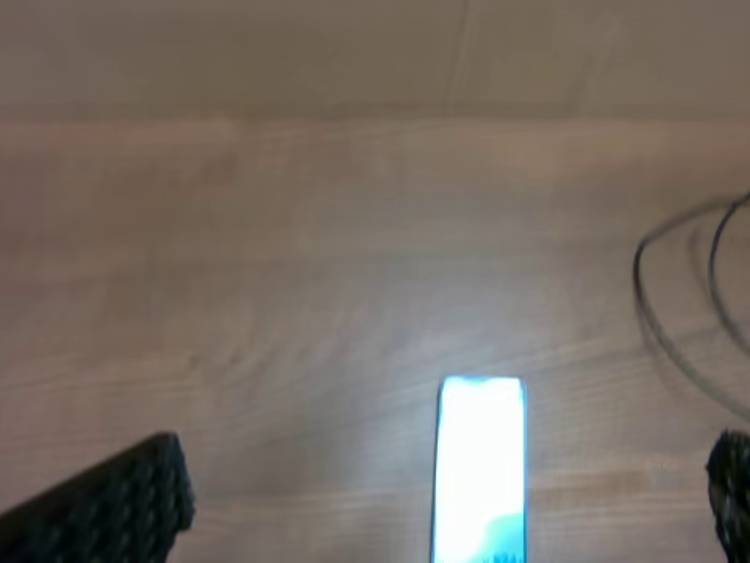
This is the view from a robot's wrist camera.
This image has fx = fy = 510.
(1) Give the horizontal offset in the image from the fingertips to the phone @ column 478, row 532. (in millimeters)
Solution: 37 mm right
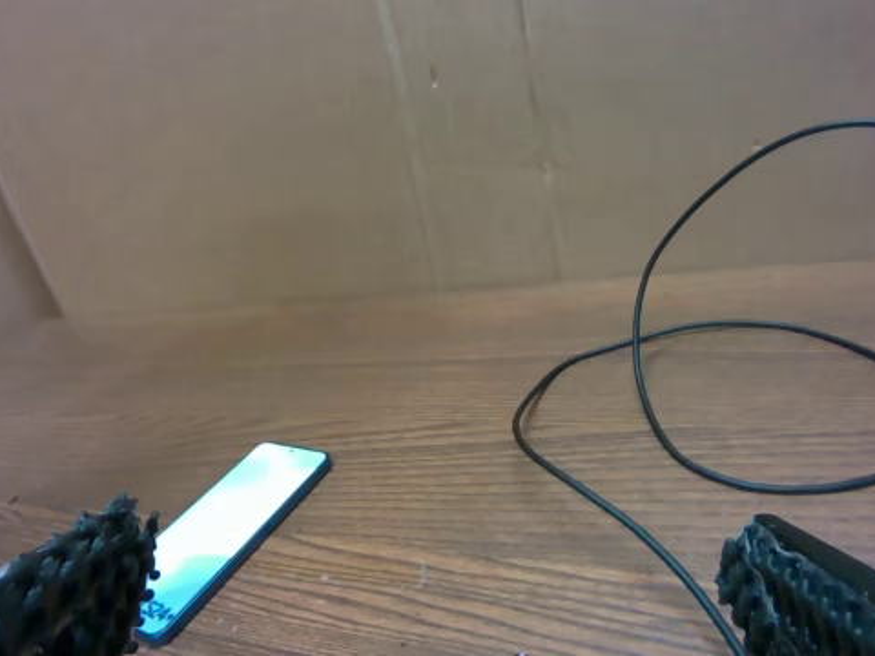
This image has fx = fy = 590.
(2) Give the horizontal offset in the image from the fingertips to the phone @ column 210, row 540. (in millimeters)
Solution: 158 mm left
